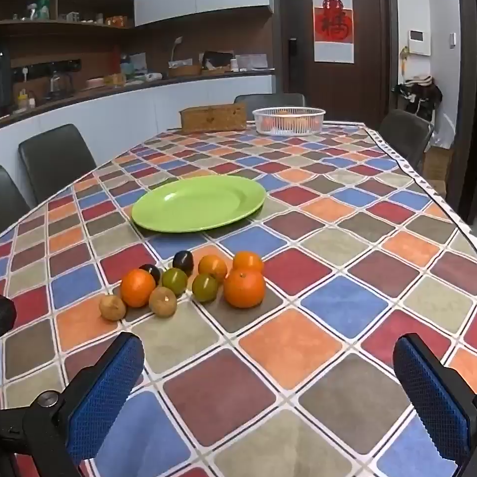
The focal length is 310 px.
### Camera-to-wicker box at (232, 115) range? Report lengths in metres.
roughly 1.099 m

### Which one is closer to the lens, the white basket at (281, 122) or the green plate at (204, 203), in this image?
the green plate

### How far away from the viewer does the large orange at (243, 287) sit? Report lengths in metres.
roughly 0.285 m

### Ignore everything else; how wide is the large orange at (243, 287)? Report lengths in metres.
roughly 0.041 m

